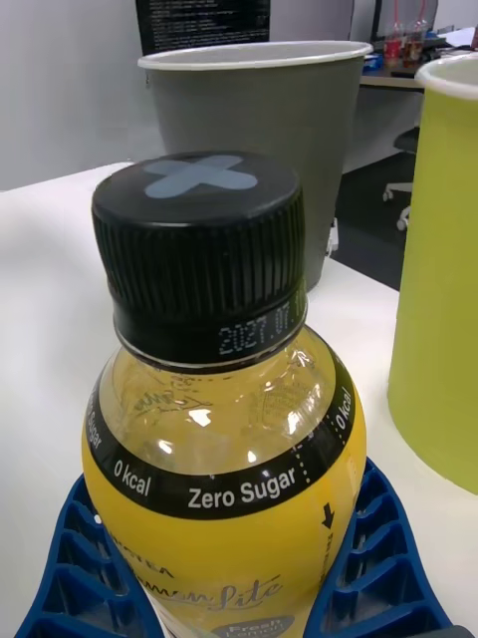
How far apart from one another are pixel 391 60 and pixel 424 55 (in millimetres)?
315

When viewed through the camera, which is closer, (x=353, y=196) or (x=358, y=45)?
(x=358, y=45)

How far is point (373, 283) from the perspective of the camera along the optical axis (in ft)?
1.521

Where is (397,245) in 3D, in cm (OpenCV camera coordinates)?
(87.0, -40.8, 208.4)

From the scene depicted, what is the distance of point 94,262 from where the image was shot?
21.29 inches

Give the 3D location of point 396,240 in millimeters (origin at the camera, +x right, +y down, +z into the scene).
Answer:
(890, -448, 2145)

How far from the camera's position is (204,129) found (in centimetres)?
31.8

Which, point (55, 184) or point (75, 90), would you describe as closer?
point (55, 184)

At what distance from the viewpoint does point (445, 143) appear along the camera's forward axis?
6.90 inches

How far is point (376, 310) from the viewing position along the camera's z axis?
0.423 meters

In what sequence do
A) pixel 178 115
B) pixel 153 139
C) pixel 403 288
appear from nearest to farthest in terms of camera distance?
pixel 403 288
pixel 178 115
pixel 153 139

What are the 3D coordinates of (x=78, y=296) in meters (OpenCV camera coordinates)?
(-0.191, -0.031, 0.477)

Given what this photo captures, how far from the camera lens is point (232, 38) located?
1.578 metres

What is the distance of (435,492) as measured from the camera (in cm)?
26.2

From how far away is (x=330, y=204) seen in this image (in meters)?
0.392

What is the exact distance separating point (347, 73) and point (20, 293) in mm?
431

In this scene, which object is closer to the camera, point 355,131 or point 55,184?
point 55,184

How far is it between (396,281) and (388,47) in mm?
1280

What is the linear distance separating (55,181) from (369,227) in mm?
1898

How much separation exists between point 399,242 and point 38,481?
2180 mm

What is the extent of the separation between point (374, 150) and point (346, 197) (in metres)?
0.753

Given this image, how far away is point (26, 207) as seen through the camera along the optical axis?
720 mm

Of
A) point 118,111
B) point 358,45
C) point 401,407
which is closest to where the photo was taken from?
point 401,407
